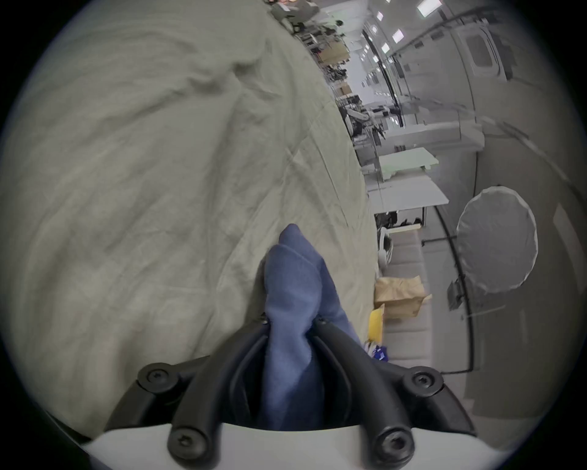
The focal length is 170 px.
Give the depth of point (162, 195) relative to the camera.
0.061 m.

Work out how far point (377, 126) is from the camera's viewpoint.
3.127 m.

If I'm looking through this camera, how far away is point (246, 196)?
0.109 m.

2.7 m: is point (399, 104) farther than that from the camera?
Yes.

